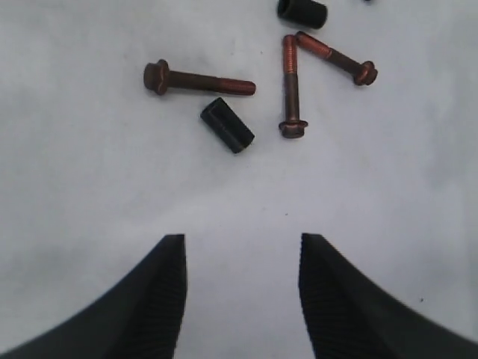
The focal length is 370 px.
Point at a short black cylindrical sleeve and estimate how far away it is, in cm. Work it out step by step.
Location: (226, 125)
Edges: (208, 104), (246, 147)
Span in pixels = sqrt((246 - 208)^2 + (147 - 104)^2) = 57 px
True span: about 3.6 cm
Depth = focal length * true span / span in pixels = 370 * 3.6 / 57 = 23.4 cm
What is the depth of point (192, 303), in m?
0.220
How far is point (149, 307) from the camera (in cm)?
7.8
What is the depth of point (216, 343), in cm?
22.4
